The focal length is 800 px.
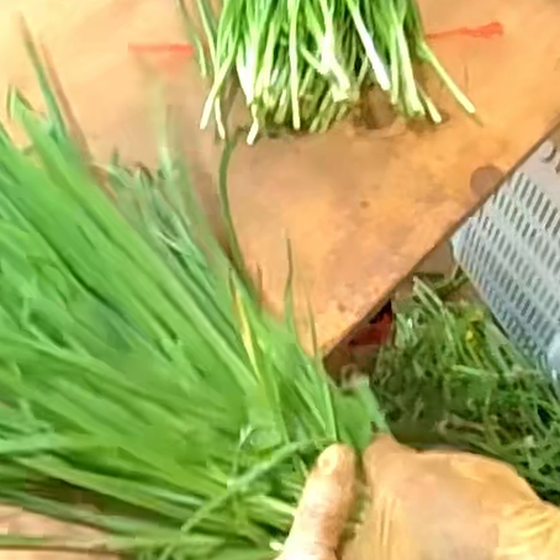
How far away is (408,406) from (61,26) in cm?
44.8

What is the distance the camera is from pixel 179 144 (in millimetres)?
594

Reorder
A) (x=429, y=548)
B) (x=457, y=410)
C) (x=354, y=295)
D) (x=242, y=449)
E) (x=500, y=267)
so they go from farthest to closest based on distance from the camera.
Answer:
(x=500, y=267), (x=457, y=410), (x=354, y=295), (x=242, y=449), (x=429, y=548)

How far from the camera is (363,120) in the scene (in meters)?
0.627

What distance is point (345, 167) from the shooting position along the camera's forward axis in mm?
604

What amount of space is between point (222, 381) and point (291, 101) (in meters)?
0.263

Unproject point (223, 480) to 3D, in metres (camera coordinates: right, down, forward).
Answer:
(-0.027, 0.096, 0.392)

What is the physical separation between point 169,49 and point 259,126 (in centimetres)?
11.6

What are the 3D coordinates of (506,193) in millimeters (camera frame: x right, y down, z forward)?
(250, -97, 887)

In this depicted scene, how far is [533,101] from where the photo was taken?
2.130 feet

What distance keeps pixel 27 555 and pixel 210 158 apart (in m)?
0.298

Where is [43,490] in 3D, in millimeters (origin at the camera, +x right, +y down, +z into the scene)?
(-127, 113, 436)

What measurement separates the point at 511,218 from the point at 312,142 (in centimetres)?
37.6

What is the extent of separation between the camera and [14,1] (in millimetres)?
679

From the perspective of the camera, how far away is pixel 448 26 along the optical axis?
0.695 m

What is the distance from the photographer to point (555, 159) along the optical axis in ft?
2.562

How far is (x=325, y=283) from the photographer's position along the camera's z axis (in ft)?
1.768

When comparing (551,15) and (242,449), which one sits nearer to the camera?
(242,449)

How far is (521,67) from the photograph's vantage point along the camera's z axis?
67.4 centimetres

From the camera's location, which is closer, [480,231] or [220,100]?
[220,100]

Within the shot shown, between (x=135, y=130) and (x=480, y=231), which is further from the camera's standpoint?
(x=480, y=231)

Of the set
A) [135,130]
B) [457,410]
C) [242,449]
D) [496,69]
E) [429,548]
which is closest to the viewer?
[429,548]

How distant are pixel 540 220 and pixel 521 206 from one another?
3.1 cm
